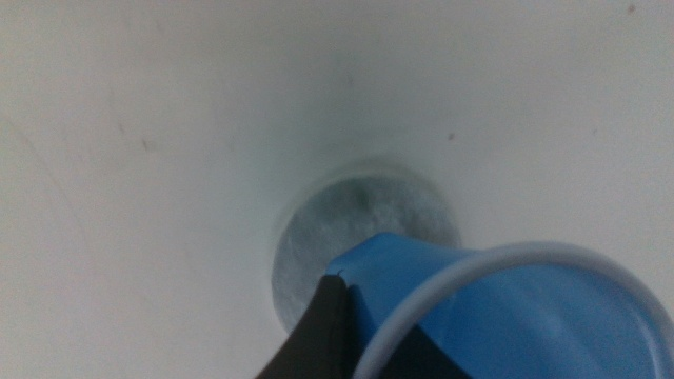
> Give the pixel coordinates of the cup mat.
column 348, row 227
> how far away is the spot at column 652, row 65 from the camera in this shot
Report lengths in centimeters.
22.3 centimetres.
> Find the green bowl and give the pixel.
I don't see the green bowl anywhere in the frame.
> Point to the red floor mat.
I can't spot any red floor mat.
